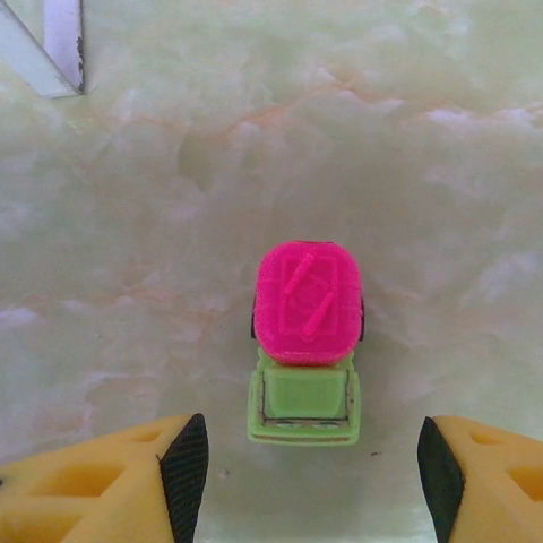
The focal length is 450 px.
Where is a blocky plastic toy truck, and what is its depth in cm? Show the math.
Pixel: (307, 319)
Edge pixels: (258, 341), (355, 345)
Apparent span = √((355 − 258)² + (345 − 341)²) = 97 px
Actual span ≈ 2.2 cm
Distance = focal length × actual span / apparent span = 450 × 2.2 / 97 = 10.2 cm
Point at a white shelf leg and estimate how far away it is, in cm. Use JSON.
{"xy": [51, 68], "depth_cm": 12.8}
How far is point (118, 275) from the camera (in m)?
0.135
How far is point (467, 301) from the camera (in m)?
0.136
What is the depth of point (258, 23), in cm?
15.2
